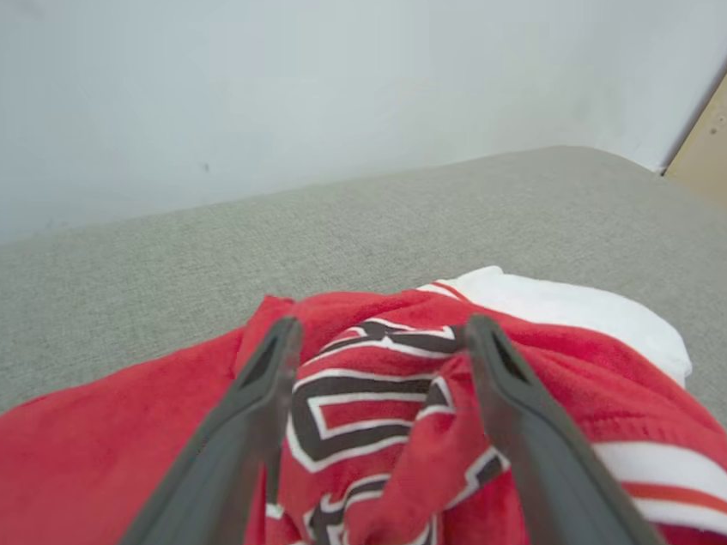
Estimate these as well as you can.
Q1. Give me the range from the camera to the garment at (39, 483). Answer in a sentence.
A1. From where the picture was taken, the garment at (39, 483) is about 0.136 m away.

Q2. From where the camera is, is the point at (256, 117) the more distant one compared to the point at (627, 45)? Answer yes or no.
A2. No.

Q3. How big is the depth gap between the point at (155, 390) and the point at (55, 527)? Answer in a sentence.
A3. How much farther the point at (155, 390) is than the point at (55, 527) from the camera: 0.040 m.

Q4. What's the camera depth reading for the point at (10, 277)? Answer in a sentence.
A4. Measured from the camera, the point at (10, 277) is 0.225 m away.

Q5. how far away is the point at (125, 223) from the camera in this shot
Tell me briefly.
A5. The scene depth at the point at (125, 223) is 0.281 m.

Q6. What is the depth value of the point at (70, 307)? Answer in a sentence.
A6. The point at (70, 307) lies at roughly 0.209 m from the camera.

